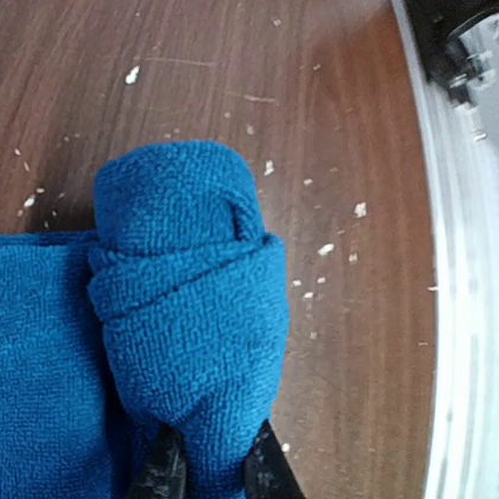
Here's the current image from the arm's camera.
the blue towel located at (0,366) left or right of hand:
left
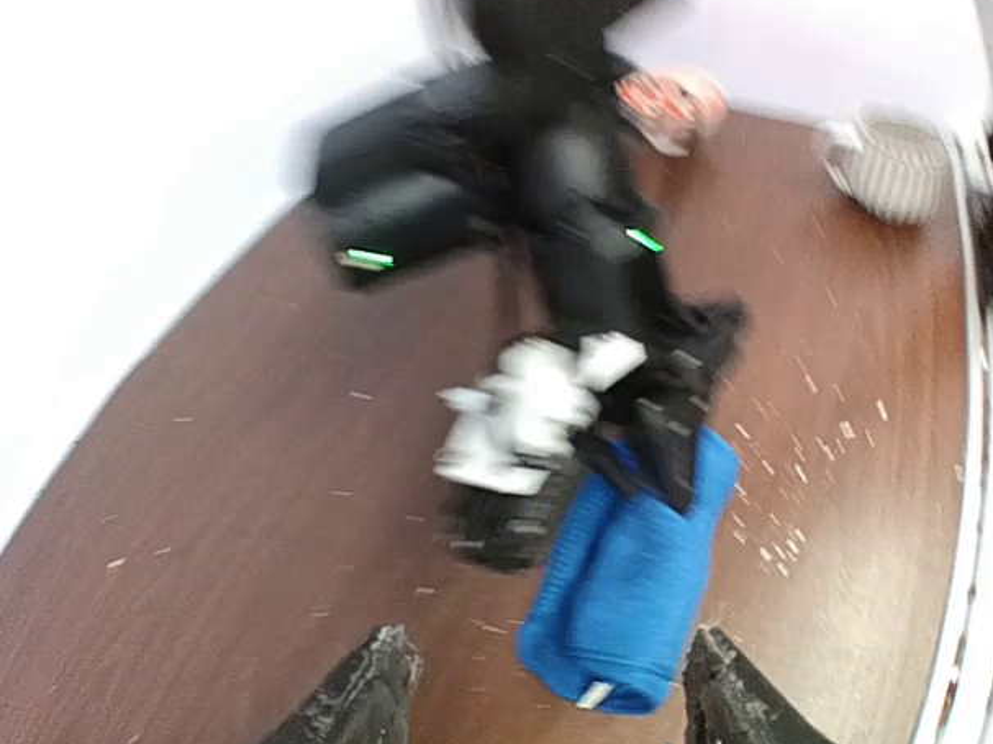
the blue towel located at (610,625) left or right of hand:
right
